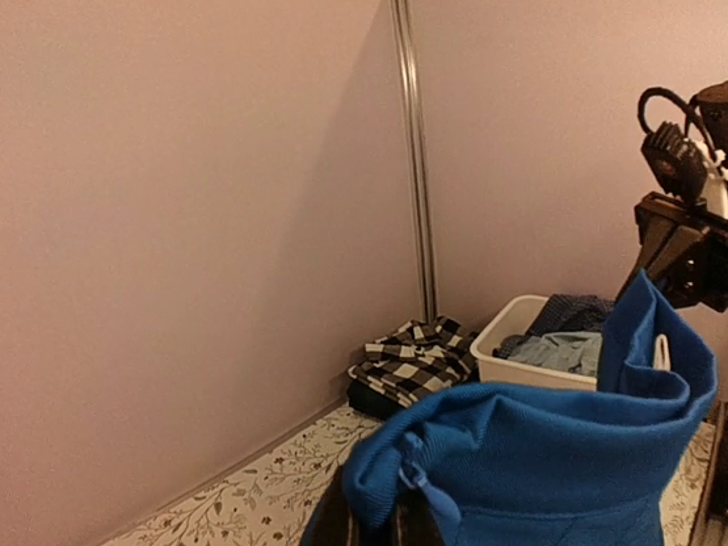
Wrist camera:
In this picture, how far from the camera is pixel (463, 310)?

From the viewpoint of this photo, pixel (463, 310) is 1088 mm away.

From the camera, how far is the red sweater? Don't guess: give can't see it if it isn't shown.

can't see it

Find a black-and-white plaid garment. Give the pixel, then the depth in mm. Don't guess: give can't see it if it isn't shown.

(415, 356), 903 mm

